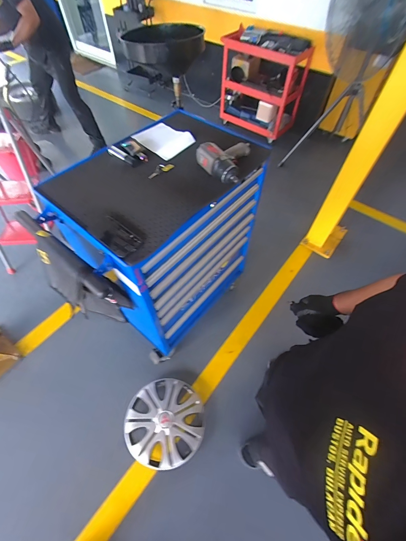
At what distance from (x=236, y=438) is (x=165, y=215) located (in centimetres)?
115.4

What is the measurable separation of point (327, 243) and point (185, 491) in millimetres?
2003

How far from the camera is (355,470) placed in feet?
0.749

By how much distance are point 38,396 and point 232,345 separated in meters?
1.133

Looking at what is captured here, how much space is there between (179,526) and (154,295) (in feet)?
3.530

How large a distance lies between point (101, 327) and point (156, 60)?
1.463m

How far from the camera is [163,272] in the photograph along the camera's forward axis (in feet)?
2.758

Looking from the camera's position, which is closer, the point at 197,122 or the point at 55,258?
the point at 55,258

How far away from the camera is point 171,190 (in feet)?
2.645

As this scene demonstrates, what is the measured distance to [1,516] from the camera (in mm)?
1154

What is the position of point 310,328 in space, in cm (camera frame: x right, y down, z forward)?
(34.2, 18.4, 81.4)

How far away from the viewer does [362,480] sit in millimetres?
219

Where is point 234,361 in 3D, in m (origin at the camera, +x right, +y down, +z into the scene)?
(0.189, 0.539, 1.515)

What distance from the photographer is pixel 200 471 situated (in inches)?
47.59

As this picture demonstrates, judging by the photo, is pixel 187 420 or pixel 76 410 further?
pixel 76 410

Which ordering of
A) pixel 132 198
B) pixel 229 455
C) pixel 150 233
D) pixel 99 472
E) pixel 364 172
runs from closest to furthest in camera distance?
pixel 150 233 < pixel 132 198 < pixel 229 455 < pixel 99 472 < pixel 364 172

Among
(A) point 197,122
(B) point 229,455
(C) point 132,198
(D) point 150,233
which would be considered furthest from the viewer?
(B) point 229,455

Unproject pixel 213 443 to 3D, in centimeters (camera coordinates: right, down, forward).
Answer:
(5.2, 84.5, 124.5)

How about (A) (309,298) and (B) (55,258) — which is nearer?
(B) (55,258)

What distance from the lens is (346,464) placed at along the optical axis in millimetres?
239

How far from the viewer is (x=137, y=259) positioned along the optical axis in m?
0.644

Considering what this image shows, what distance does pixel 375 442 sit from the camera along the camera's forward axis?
0.223 meters

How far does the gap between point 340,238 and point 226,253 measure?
1.652m
